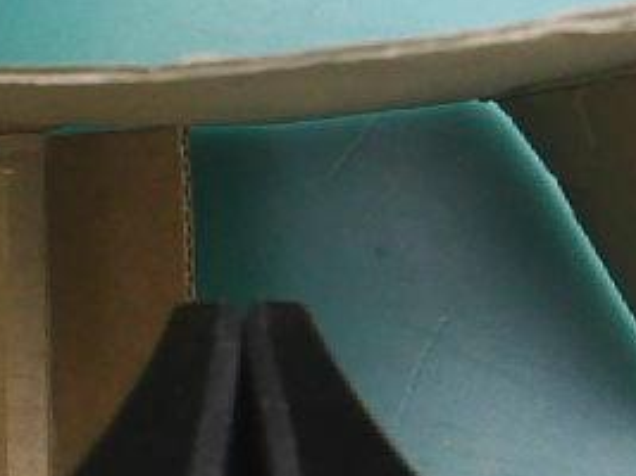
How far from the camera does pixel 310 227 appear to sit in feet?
0.918

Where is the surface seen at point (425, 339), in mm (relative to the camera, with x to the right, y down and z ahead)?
(25, 23, 282)

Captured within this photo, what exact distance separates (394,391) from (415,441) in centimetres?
1.2

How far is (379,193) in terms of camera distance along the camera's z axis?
279 millimetres

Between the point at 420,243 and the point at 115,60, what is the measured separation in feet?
0.275

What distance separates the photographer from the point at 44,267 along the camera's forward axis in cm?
25.8

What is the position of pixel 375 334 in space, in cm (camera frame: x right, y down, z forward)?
(1.3, 2.2, 28.1)

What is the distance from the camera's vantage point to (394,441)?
0.283 metres

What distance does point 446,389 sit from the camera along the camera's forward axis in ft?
0.926

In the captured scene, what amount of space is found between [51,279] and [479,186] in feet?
0.331

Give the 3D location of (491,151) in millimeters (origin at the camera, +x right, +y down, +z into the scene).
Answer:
(41, -20, 279)

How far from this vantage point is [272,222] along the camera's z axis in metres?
0.279

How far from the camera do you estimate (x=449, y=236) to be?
280mm

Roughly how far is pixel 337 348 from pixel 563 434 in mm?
54

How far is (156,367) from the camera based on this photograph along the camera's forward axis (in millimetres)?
104

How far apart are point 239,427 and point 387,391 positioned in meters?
0.181

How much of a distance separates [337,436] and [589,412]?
0.199 metres

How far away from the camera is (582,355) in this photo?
0.282m
